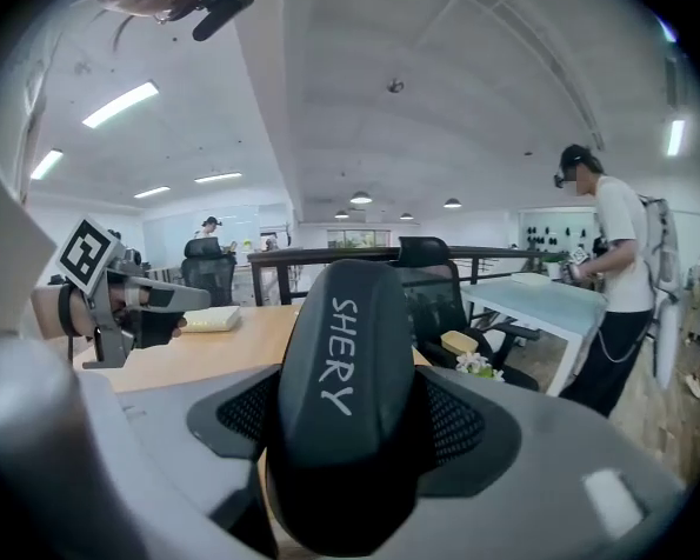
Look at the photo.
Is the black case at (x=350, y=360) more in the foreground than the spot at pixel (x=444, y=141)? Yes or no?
Yes.

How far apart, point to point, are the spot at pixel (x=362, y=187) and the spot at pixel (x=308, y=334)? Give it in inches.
Close to 239.6in.

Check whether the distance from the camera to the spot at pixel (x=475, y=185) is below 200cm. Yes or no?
No.

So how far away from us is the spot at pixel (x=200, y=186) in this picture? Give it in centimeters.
Looks like 364.4cm.

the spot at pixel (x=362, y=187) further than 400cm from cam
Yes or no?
Yes.

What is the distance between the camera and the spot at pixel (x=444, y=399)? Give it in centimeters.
6.9cm or so.

